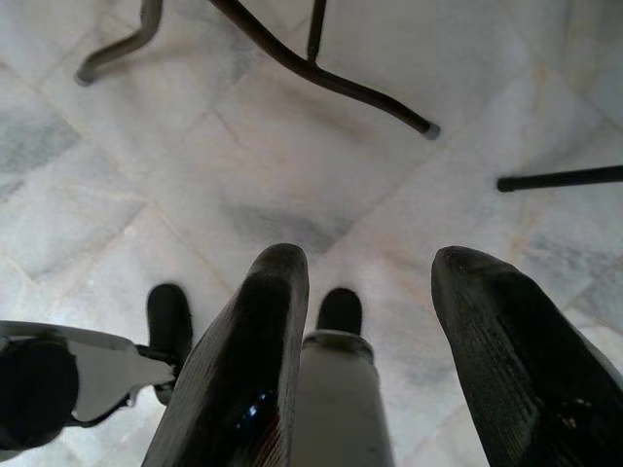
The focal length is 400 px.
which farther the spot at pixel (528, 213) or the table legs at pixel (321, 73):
The spot at pixel (528, 213)
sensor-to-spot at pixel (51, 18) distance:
738 mm
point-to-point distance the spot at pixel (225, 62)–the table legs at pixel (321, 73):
248 mm
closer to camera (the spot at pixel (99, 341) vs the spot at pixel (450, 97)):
The spot at pixel (99, 341)
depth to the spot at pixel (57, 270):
690 mm
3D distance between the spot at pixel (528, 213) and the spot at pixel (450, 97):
232 mm
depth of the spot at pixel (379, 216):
656 mm
